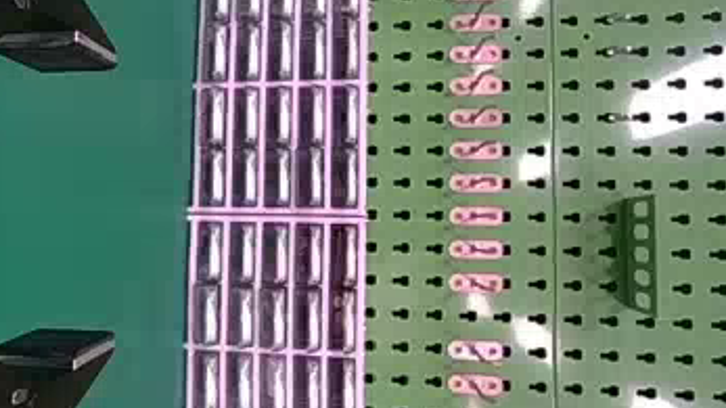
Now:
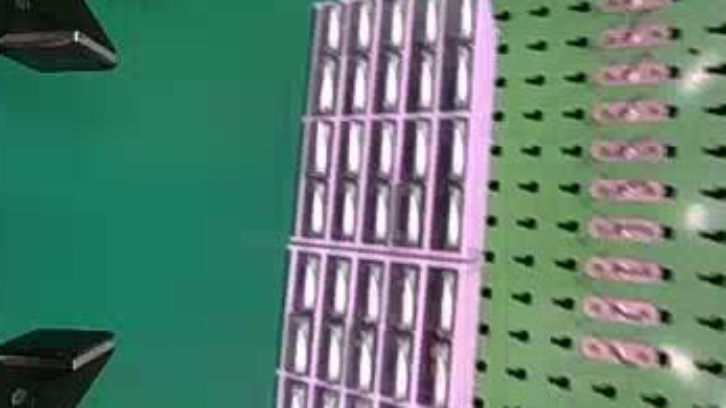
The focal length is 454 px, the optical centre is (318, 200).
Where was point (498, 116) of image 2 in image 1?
[373, 87]
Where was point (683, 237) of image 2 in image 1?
[516, 186]
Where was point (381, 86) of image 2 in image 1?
[275, 54]
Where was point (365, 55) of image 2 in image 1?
[256, 22]
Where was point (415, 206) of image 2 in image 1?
[316, 168]
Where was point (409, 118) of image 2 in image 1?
[303, 85]
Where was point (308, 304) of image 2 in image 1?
[213, 272]
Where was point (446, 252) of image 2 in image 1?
[346, 209]
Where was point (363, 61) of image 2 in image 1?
[254, 28]
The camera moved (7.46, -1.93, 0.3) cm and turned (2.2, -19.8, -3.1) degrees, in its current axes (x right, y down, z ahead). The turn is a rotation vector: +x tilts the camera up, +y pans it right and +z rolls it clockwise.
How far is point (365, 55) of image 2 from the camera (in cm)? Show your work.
Match in image 1: (256, 22)
Lens distortion: small
With the camera's turn undone = (256, 22) rotated by (-2.2, 19.8, 3.1) degrees = (424, 40)
Parallax in x = 424 - 365 = 59 px
Pixels from centre = 424 - 318 = 106 px
Depth = (focal length * move right - pixels from centre * move ahead) / parallax = (454 * 7.46 - 106 * 0.3) / 59 = (3386.84 - 31.8) / 59 = 3355.04 / 59 = 56.9 cm
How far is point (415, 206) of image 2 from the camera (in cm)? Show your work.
Match in image 1: (316, 168)
Lens distortion: small
With the camera's turn undone = (316, 168) rotated by (-2.2, 19.8, 3.1) degrees = (480, 189)
Parallax in x = 480 - 415 = 65 px
Pixels from centre = 480 - 318 = 162 px
Depth = (focal length * move right - pixels from centre * move ahead) / parallax = (454 * 7.46 - 162 * 0.3) / 65 = (3386.84 - 48.6) / 65 = 3338.24 / 65 = 51.4 cm
